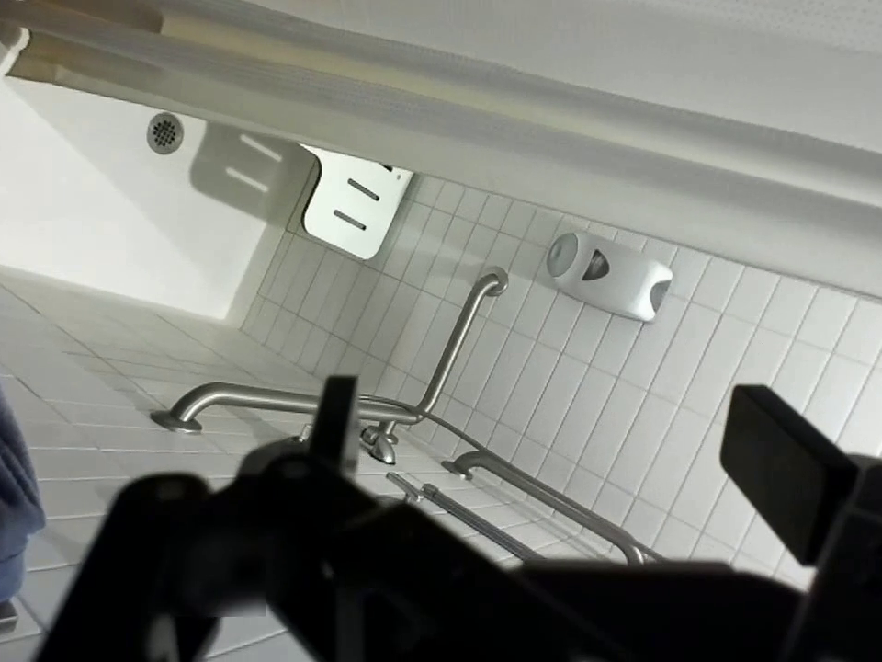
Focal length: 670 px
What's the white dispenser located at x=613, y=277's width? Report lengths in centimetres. around 14.3 cm
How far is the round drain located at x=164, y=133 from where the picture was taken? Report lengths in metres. around 1.727 m
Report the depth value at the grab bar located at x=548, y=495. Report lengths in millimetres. around 1367 mm
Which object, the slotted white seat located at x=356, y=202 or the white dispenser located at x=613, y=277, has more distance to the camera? the slotted white seat
